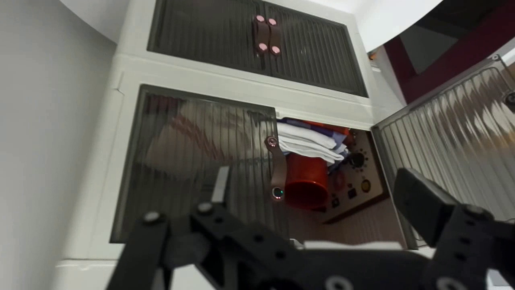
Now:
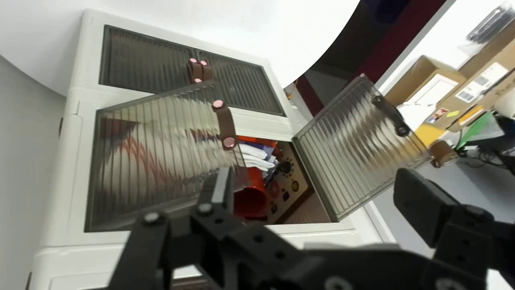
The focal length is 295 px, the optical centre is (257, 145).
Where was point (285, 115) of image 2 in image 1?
[366, 95]
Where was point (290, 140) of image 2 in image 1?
[369, 129]
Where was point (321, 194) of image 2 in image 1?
hidden
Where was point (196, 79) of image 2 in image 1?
[261, 45]
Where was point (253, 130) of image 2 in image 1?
[322, 115]
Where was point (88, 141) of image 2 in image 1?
[126, 125]
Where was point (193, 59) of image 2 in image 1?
[260, 17]
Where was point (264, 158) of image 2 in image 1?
[331, 148]
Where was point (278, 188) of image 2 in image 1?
[344, 181]
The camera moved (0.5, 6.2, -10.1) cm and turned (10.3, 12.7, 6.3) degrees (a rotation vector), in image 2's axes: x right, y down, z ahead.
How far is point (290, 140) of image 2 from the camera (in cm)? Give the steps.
Same point in image 1: (369, 129)
Lens distortion: small
Without the rotation = (369, 129) rotated by (-10.3, -12.7, -6.3) degrees = (300, 174)
Parallax in y = 174 − 140 = 34 px
Pixels from centre = 174 − 145 = 29 px
Depth = (focal length × move down − pixels from centre × move ahead) ÷ parallax = (295 × 6.2 − 29 × (-10.1)) ÷ 34 = (1829 − (-292.9)) ÷ 34 = 2121.9 ÷ 34 = 62.4 cm
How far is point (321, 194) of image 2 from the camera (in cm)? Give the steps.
Same point in image 1: hidden, so can't triangulate
Estimated depth ≈ 55.6 cm
